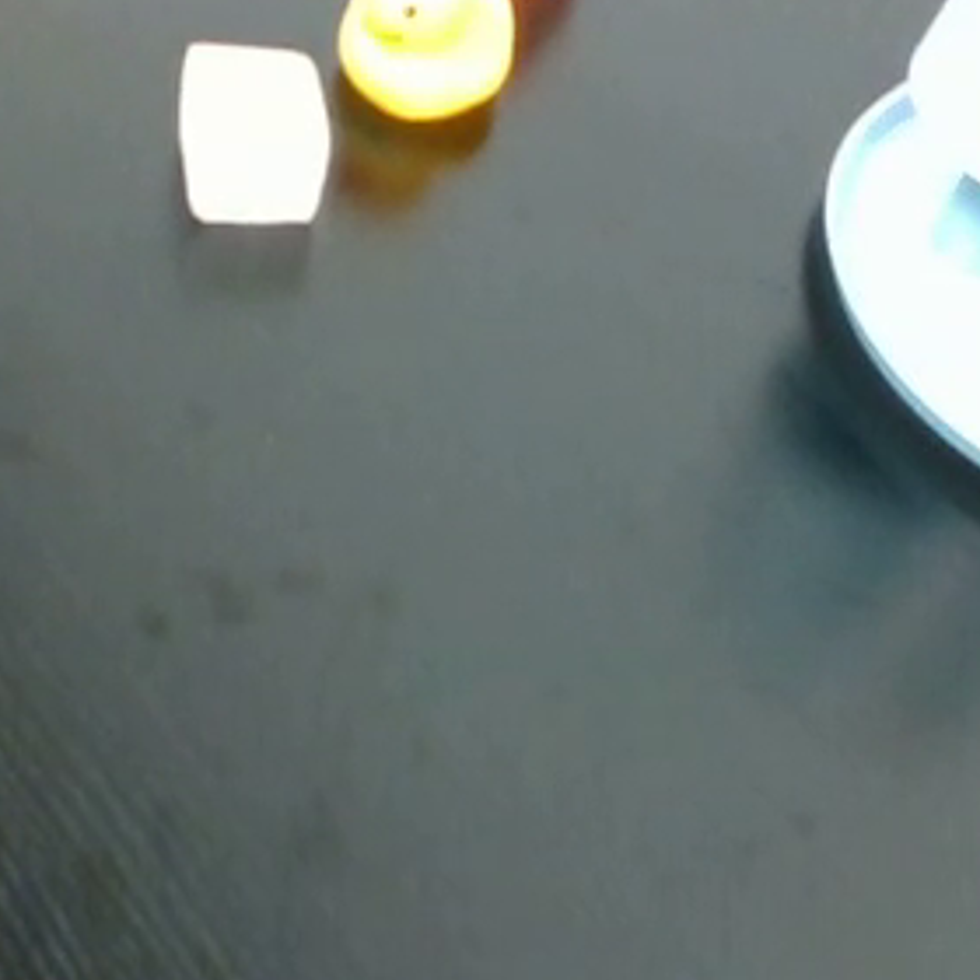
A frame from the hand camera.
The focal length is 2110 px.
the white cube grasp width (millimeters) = 40
